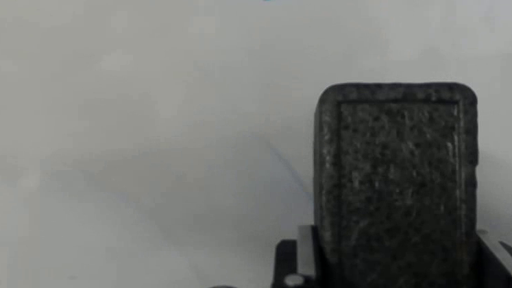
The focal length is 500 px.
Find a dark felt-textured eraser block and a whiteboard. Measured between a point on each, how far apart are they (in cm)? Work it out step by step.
Dark felt-textured eraser block: at (395, 129), depth ≈ 14.3 cm
Whiteboard: at (97, 81), depth ≈ 21.7 cm
Offset across the image ≈ 12.1 cm
Depth offset = 21.7 − 14.3 = 7.4 cm
Straight-line distance = √(offset across the image² + depth offset²) = √(12.1² + 7.4²) = 14.2 cm
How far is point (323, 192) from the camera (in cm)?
14.5
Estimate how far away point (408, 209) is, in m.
0.144
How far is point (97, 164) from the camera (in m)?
0.221
